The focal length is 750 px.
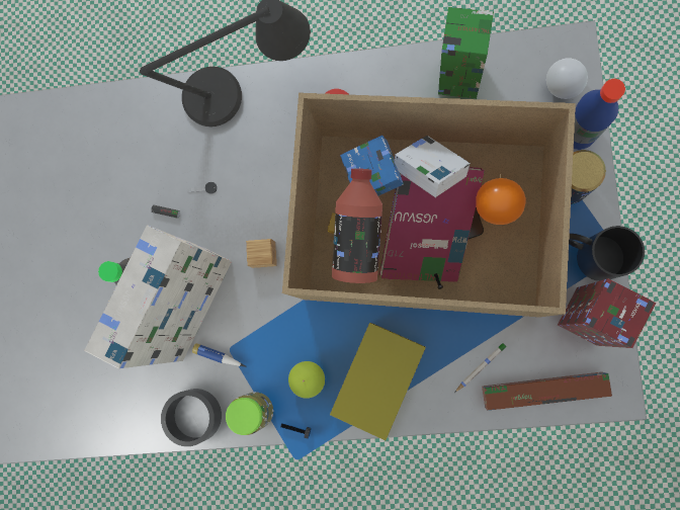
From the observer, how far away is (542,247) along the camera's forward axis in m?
1.22

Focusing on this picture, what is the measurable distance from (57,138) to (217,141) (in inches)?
12.03

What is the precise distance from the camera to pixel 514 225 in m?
1.27

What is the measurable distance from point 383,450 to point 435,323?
974mm

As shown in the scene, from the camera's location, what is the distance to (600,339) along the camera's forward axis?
1.13 metres

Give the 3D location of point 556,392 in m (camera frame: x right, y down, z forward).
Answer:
(0.345, 0.219, 1.198)

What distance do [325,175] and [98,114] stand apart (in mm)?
442

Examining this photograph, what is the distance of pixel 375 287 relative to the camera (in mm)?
1287

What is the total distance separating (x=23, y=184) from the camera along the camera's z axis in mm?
1378

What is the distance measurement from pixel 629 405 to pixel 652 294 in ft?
3.20

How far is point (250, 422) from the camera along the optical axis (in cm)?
119.1

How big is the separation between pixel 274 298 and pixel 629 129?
1.35 metres

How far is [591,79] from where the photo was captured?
1.29 metres

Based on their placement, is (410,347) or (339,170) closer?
(410,347)

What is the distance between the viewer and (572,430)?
2092mm

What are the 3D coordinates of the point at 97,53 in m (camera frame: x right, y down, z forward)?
(-0.769, -0.641, 2.357)

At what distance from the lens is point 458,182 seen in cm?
118.1

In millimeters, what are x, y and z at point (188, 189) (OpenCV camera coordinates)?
(-273, -118, 1341)

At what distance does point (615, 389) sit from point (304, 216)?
58.5 cm
